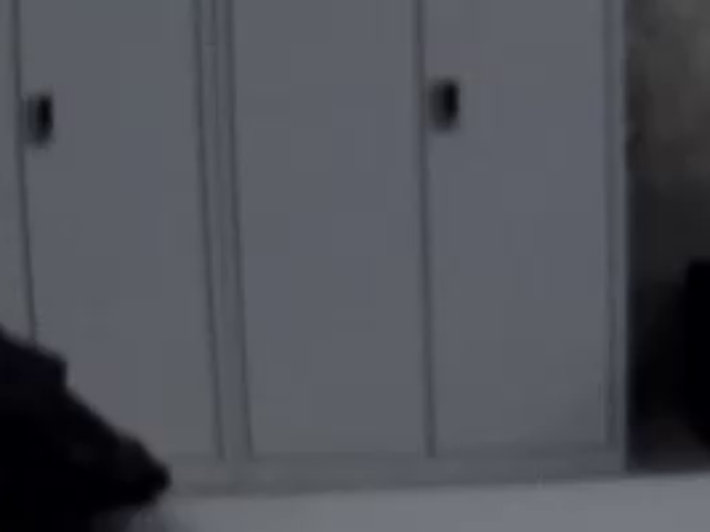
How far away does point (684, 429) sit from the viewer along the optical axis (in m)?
3.791

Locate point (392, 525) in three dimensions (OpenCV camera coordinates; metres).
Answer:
(0.025, 0.187, 1.050)

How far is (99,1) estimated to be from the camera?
218.5cm

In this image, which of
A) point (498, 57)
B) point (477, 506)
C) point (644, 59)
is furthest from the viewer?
point (644, 59)

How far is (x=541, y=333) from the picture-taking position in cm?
202.5

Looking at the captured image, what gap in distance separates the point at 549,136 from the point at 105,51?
2.298 ft

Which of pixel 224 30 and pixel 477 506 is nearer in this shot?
pixel 477 506

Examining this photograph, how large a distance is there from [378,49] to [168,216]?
1.360 ft

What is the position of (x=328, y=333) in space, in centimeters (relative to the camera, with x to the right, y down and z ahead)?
(-3.8, 9.7, 210.1)

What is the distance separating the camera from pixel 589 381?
6.632 feet

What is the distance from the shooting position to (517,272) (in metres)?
2.021

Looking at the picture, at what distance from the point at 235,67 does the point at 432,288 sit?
0.426 meters

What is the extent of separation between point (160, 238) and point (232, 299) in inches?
6.04

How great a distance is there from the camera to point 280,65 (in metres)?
2.076

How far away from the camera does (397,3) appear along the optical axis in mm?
2013

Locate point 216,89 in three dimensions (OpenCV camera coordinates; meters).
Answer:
(-0.204, -0.255, 2.113)

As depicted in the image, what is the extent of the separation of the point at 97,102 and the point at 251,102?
276 mm

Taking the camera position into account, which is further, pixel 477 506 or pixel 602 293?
pixel 602 293

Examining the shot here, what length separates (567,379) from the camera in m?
2.027

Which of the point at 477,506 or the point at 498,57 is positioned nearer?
the point at 477,506

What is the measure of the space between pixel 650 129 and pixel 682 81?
151mm

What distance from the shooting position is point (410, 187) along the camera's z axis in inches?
80.45

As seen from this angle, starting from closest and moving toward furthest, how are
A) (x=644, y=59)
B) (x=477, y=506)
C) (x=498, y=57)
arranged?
1. (x=477, y=506)
2. (x=498, y=57)
3. (x=644, y=59)
